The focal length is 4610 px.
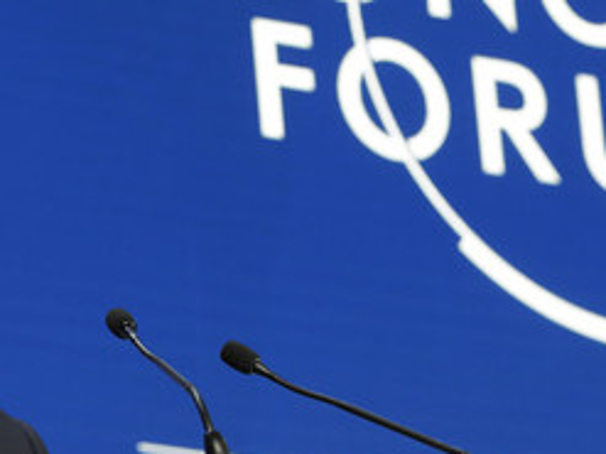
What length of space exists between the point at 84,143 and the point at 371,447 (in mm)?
756

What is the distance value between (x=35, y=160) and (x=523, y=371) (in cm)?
115

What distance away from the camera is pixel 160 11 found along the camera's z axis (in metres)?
8.49

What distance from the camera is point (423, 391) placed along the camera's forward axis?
8.47 m

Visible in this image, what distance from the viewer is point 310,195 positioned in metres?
8.54

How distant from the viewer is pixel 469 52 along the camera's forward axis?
901 cm

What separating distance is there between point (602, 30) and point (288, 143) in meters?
1.00

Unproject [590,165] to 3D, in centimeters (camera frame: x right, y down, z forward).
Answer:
(57, -12, 909)

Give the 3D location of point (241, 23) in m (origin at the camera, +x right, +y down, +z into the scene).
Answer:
(-0.11, -0.38, 8.61)

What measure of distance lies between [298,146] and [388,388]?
51cm

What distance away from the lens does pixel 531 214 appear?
892cm

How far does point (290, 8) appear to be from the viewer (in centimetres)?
873

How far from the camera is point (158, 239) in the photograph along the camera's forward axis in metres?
8.20

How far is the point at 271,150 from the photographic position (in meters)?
8.52

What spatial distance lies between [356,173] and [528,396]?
0.53 meters

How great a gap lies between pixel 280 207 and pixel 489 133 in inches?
24.9

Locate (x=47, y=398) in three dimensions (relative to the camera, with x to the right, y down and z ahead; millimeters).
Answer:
(-432, 291, 7795)

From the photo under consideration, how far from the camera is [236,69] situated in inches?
336
